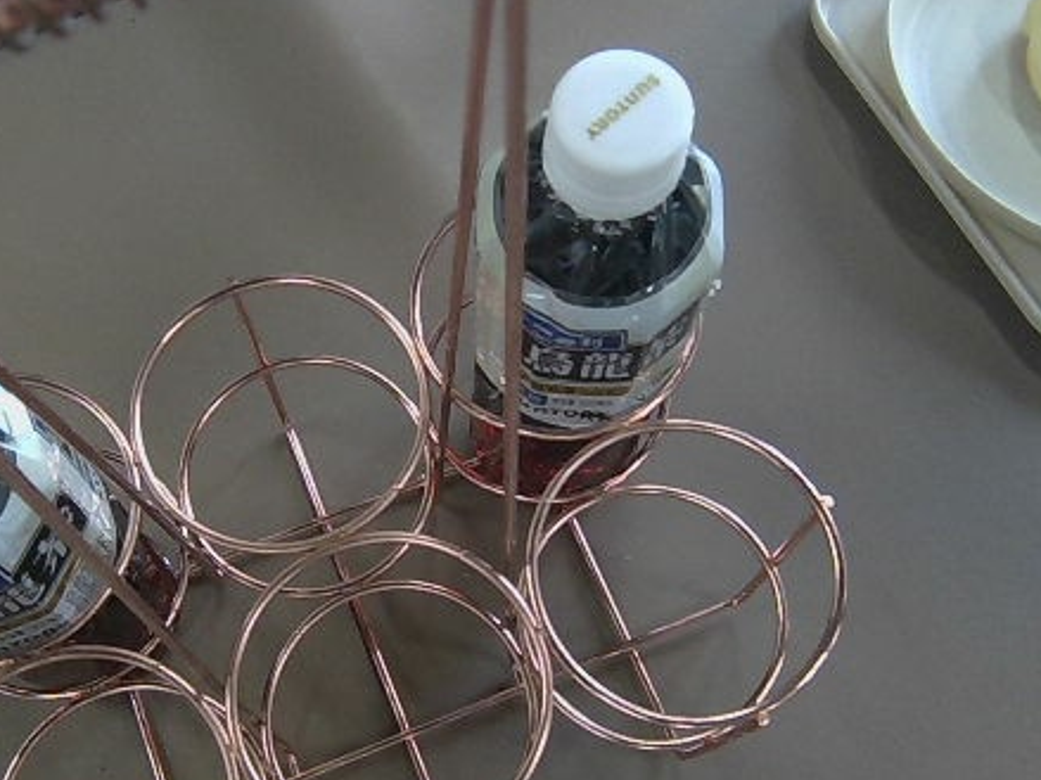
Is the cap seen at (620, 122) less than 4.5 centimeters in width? Yes.
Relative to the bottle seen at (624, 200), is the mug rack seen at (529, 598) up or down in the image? down
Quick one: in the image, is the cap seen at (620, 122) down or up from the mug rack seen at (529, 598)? up
